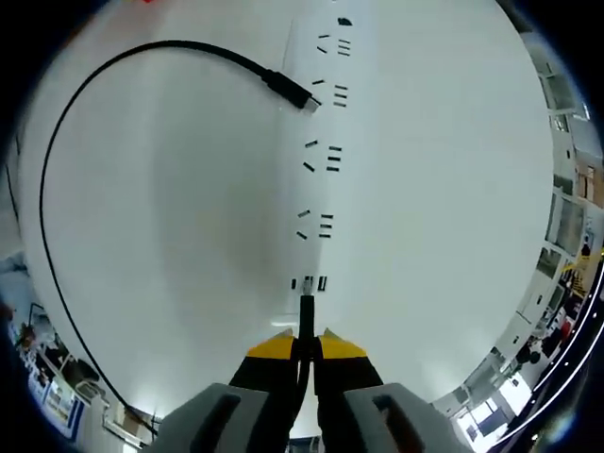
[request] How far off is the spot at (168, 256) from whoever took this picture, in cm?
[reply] 11.7 centimeters
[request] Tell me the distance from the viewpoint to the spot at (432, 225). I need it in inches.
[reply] 5.3 inches
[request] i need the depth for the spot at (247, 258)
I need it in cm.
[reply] 12.5 centimeters
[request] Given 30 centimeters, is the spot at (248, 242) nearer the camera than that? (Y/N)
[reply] Y
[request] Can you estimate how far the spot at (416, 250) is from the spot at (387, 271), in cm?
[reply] 3.0 centimeters
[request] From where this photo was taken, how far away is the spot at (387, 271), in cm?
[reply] 14.2 centimeters
